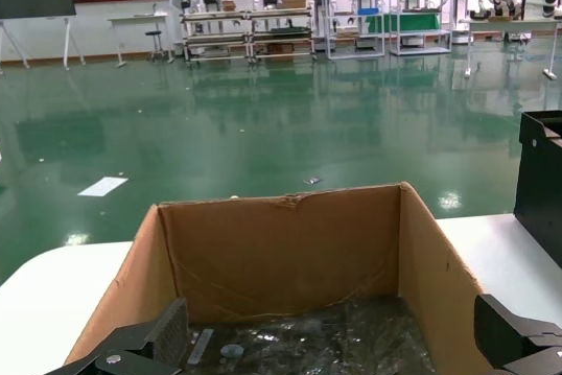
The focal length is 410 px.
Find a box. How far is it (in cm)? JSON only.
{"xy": [247, 258], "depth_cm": 40.1}
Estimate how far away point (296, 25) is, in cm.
586.3
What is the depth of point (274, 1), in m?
5.84
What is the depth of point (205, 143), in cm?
302.8
